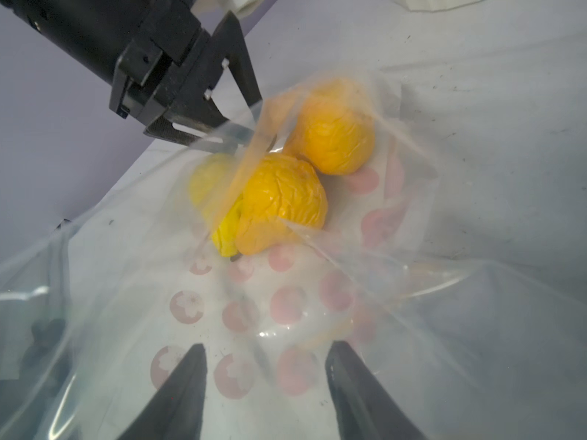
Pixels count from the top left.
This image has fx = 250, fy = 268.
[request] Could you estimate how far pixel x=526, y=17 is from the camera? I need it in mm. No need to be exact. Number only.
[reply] 231
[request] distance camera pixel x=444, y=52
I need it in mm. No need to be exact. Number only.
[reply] 249
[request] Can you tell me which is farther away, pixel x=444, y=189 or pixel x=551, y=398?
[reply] pixel x=444, y=189
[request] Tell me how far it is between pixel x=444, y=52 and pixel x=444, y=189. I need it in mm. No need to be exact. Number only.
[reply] 142
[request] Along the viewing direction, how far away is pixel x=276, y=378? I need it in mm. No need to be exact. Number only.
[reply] 177
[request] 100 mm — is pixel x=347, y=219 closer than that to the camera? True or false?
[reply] false
